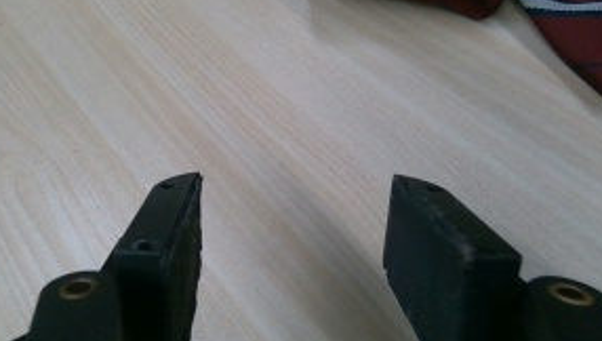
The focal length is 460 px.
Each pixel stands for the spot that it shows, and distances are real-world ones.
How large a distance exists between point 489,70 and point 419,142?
33 mm

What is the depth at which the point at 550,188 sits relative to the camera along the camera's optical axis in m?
0.140

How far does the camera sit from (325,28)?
167 mm

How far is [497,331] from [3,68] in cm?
20.4

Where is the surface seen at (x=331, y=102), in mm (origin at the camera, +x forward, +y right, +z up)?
(158, 10, 23)

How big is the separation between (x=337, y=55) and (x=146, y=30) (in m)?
0.078

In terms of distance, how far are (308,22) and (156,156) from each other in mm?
74

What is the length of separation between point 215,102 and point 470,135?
0.086 meters

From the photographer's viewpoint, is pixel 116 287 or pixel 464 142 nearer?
pixel 116 287

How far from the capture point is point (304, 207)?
148mm

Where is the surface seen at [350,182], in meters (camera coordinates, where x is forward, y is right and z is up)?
(0.148, 0.015, -0.004)

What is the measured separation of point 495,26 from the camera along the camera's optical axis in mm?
159

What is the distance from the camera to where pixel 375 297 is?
137mm

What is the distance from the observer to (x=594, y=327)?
2.49 inches

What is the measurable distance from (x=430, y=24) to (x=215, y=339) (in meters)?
0.126

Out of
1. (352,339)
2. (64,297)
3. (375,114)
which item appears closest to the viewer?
(64,297)

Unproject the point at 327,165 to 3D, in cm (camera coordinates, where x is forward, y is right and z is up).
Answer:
(15.1, 0.8, 0.2)

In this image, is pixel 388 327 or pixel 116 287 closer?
pixel 116 287

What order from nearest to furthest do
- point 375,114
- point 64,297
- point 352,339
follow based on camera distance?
point 64,297, point 352,339, point 375,114

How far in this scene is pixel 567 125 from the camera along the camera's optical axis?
0.145m

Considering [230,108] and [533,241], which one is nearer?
[533,241]

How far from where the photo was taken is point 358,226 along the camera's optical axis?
14.4 cm

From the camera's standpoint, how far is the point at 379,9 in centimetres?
16.7
